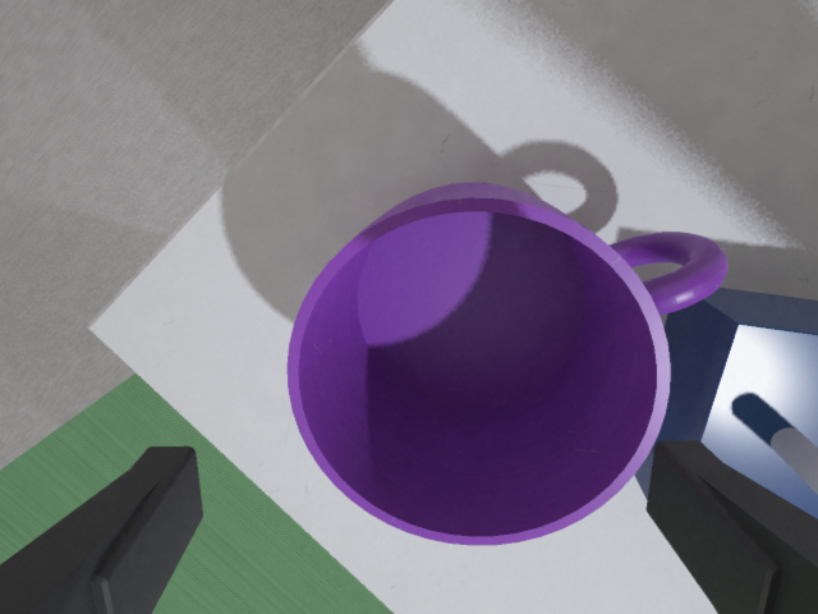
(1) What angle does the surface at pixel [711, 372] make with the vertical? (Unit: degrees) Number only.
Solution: 0
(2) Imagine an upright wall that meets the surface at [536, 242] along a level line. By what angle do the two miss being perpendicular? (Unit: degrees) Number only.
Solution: 0
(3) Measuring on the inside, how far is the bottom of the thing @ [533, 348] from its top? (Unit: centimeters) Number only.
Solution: 7.2
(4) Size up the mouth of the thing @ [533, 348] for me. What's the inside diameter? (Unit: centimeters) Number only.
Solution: 9.2
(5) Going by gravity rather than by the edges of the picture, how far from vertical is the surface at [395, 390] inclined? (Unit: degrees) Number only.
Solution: 5
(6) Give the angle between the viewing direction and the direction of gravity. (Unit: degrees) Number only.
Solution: 18
